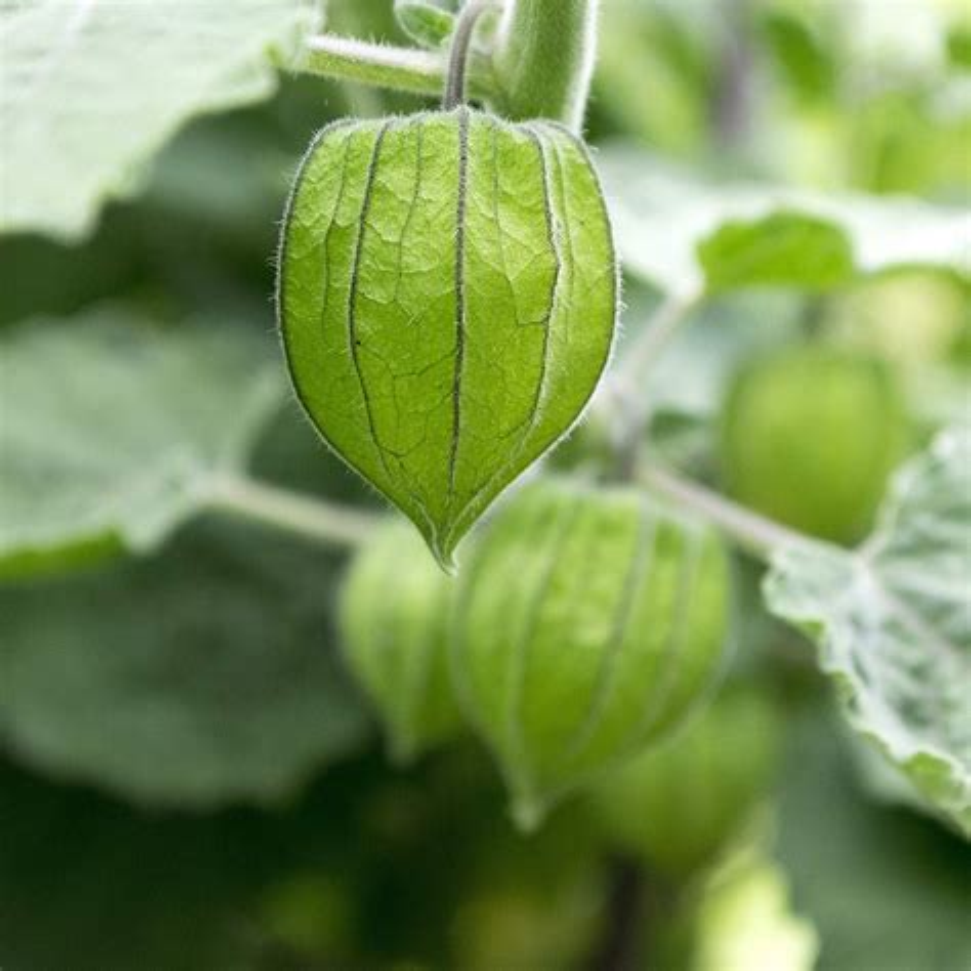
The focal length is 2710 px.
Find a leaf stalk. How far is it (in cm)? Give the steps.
Location: (722, 513)
Edges: (638, 472), (812, 543)
Size in pixels = √((812 − 638)² + (543 − 472)²) = 188 px
Real size ≈ 2.2 cm
Depth = focal length × real size ÷ size in pixels = 2710 × 2.2 ÷ 188 = 31.7 cm
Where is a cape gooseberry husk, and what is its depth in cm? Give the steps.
Location: (447, 304)
Edges: (439, 558), (451, 111)
Size in pixels = √((451 − 439)² + (558 − 111)²) = 447 px
Real size ≈ 4.1 cm
Depth = focal length × real size ÷ size in pixels = 2710 × 4.1 ÷ 447 = 24.9 cm
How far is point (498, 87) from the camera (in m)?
0.267
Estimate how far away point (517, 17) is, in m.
0.262
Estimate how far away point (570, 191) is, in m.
0.252
